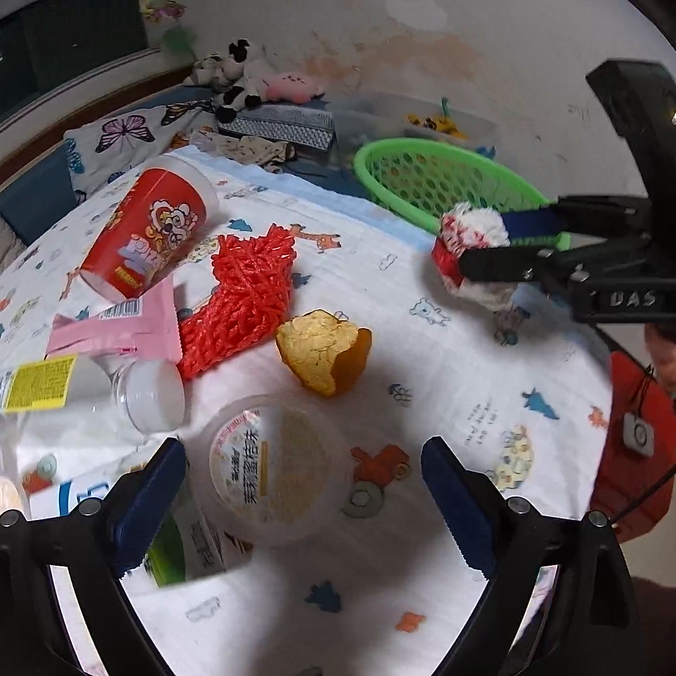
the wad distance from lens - 15 cm
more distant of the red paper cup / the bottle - the red paper cup
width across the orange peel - 5 cm
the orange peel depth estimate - 17 cm
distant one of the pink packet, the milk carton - the pink packet
